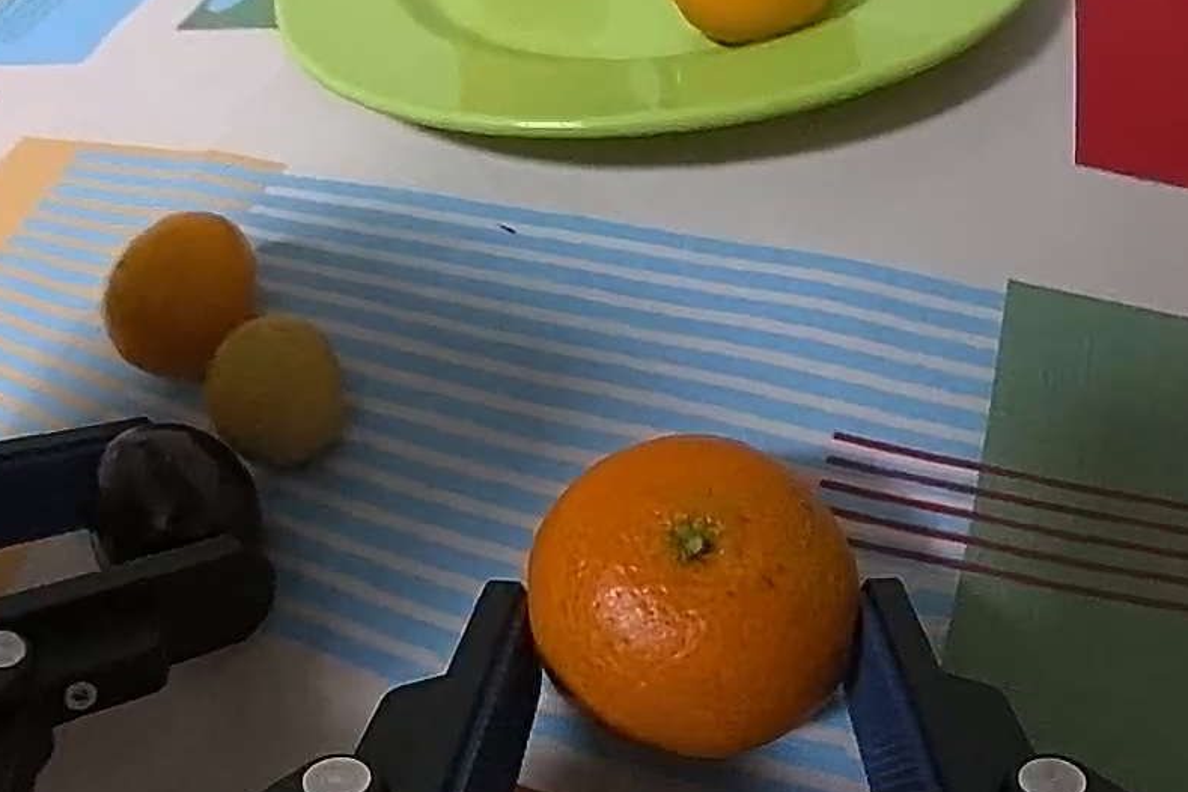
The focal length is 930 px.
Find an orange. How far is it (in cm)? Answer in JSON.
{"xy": [690, 580], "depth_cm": 9.8}
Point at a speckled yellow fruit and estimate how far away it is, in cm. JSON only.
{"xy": [280, 410], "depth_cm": 14.1}
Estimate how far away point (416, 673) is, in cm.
13.2
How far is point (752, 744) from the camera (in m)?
0.101
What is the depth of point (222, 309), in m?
0.160
